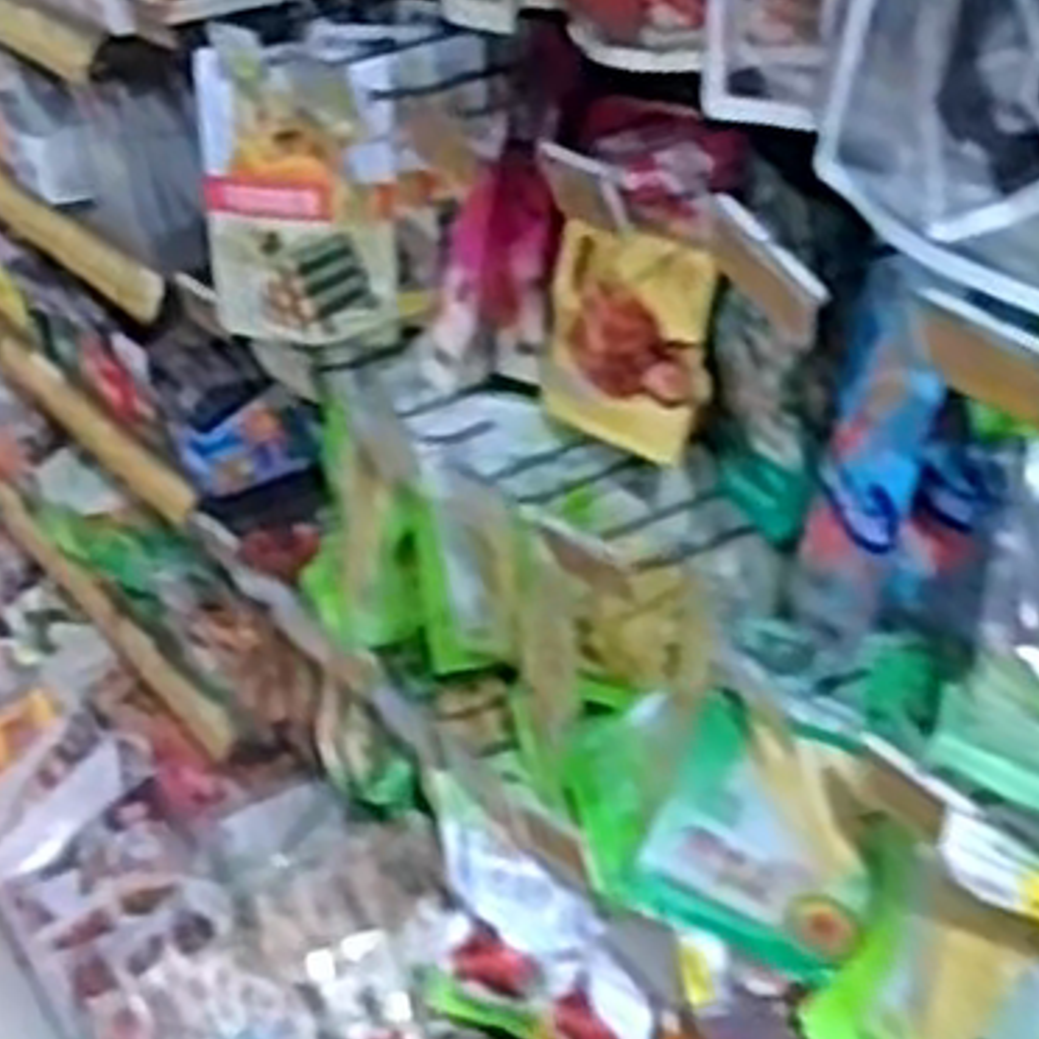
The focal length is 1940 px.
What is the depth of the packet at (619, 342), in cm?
133.3
